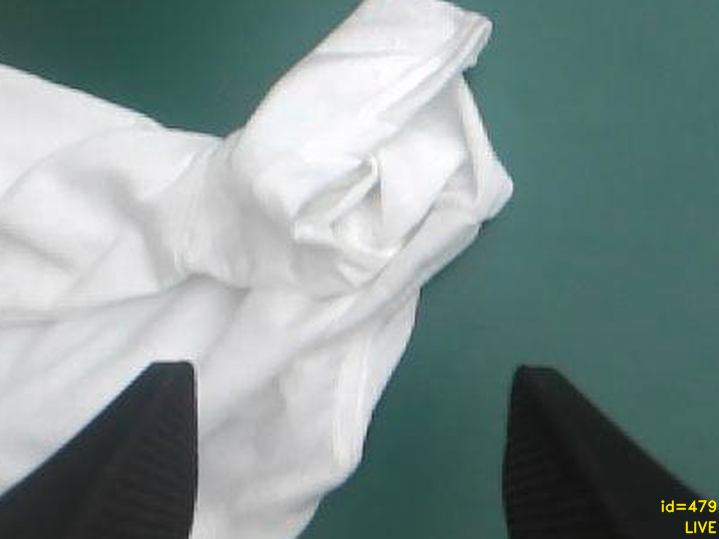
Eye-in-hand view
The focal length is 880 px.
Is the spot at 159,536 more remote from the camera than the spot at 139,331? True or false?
false
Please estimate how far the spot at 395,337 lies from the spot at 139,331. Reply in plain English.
I'd say 9.8 cm.
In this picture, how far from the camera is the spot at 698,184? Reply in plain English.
It's roughly 34.7 cm from the lens.
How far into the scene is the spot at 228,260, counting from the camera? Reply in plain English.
I'd say 33.0 cm.
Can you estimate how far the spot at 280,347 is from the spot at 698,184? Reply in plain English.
Estimated: 17.5 cm.
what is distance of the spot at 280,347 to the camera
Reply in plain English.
The depth is 32.1 cm.
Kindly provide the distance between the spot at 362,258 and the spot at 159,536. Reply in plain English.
Around 22.2 cm, point to point.
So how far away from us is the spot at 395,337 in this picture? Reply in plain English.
About 34.0 cm.
